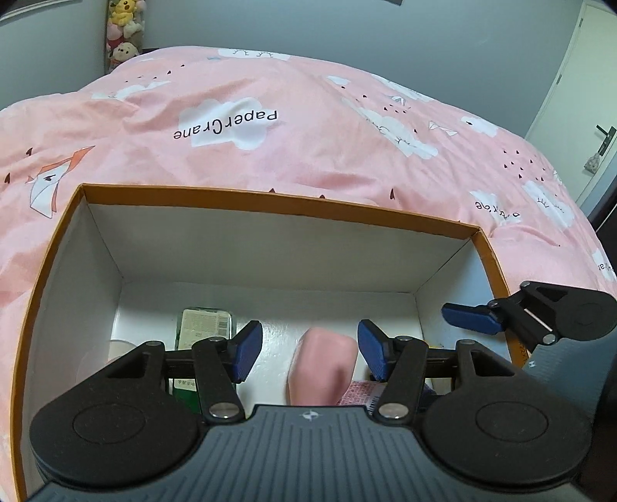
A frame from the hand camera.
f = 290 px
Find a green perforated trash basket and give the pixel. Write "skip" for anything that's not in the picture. skip
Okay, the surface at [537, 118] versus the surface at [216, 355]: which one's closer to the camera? the surface at [216, 355]
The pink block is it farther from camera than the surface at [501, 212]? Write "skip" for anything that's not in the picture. no
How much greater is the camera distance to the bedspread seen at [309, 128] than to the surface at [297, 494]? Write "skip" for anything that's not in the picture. 361 millimeters
